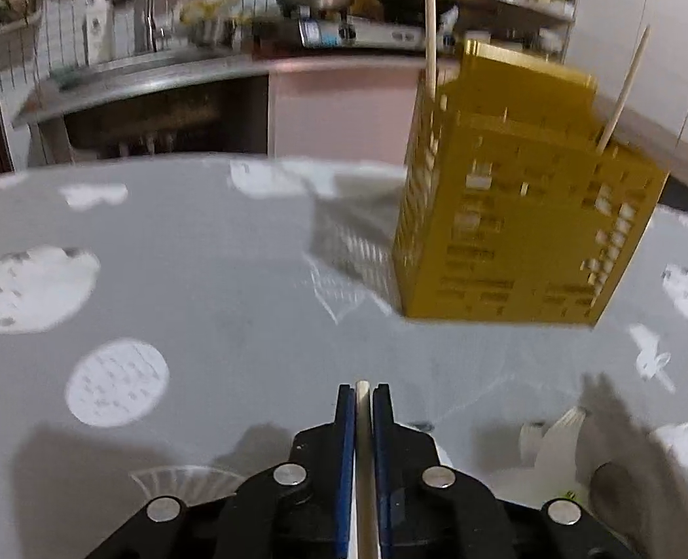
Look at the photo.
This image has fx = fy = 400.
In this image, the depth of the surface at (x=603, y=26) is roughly 128.0 centimeters.
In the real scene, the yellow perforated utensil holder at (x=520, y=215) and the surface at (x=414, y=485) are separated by 17.6 centimeters, point to point.
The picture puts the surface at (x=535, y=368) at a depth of 22.4 centimeters.
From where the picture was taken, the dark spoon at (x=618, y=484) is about 16.2 centimeters away.
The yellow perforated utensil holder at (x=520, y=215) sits 20.4 centimeters from the camera.
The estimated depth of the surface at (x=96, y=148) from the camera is 82.1 centimeters.
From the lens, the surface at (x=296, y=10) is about 102.2 centimeters away.
